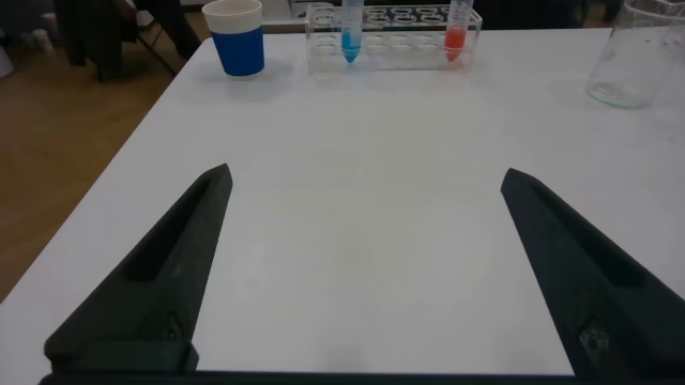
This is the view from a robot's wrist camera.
The distance between the lens and the spot at pixel (521,58) is 54 cm.
Between the spot at pixel (429,325) and the spot at pixel (229,30), the one lying at greater depth is the spot at pixel (229,30).
The camera sees the spot at pixel (73,47) at a depth of 193 cm.
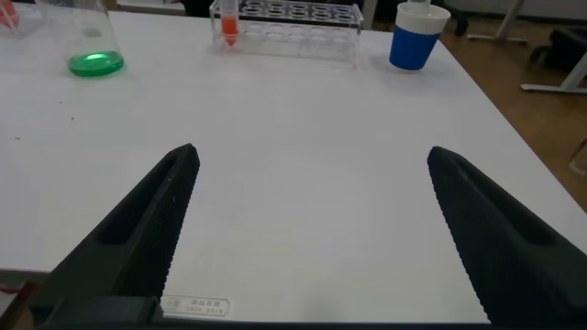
The distance between the lens and the spot at pixel (442,275) is 24 cm.
Between the spot at pixel (180,32) and the spot at pixel (283,221), the one lying at greater depth is the spot at pixel (180,32).
The camera sees the spot at pixel (429,31) at a depth of 44 cm.
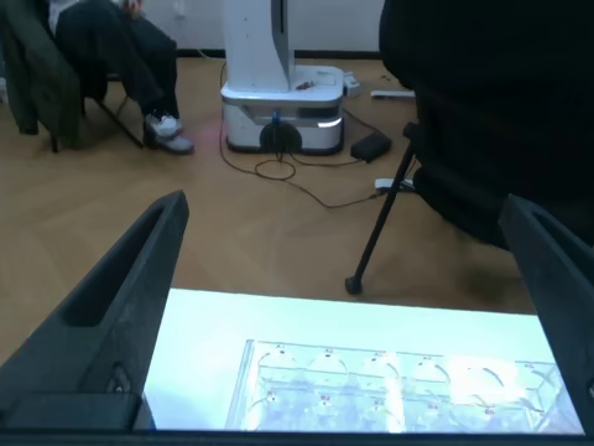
The distance between the lens and the spot at pixel (209,321) is 40 cm.
Between the spot at pixel (287,363) and the spot at pixel (161,177), the one lying at greater depth is the spot at pixel (161,177).
The camera sees the spot at pixel (212,411) at a depth of 33 cm.
